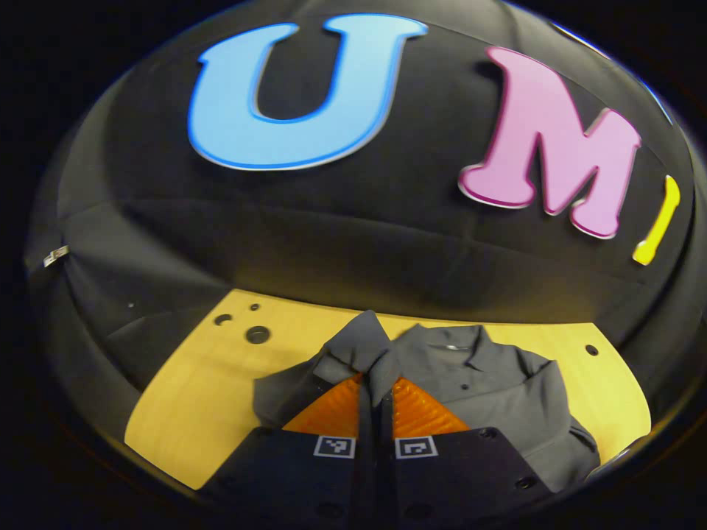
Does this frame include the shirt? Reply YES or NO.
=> YES.
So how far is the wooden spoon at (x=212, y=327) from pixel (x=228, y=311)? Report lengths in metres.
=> Not in frame.
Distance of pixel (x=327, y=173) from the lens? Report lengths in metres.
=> 0.295 metres.
